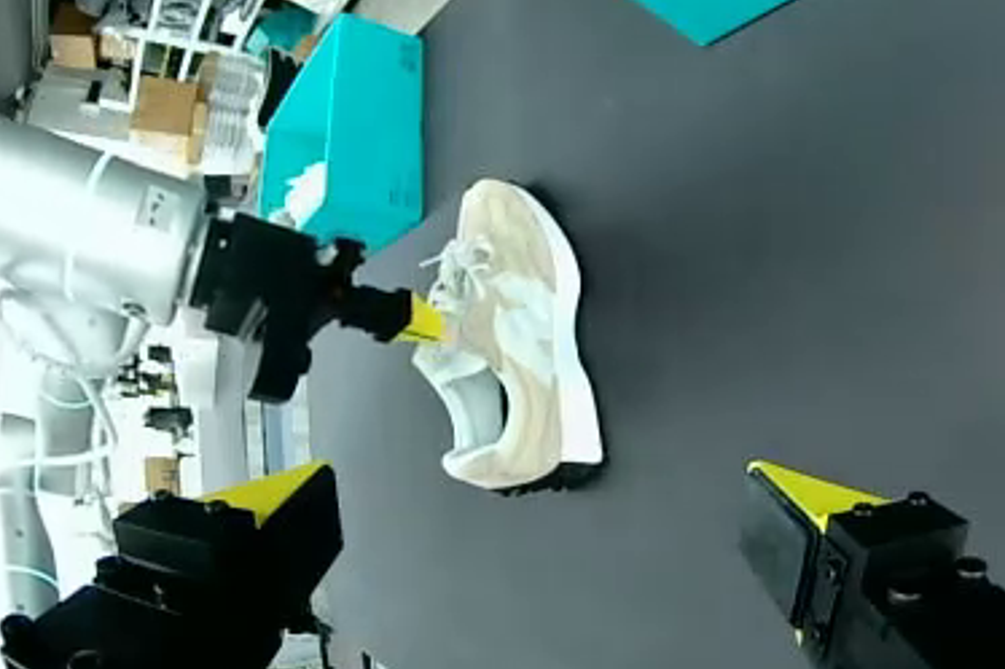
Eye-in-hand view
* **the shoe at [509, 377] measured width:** 12.9 centimeters
